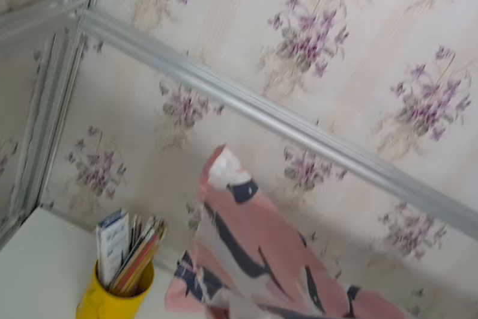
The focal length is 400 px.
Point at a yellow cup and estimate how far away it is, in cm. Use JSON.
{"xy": [107, 313], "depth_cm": 59.3}
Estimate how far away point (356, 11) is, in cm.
57.4
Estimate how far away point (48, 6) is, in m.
0.536
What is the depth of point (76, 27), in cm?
60.2
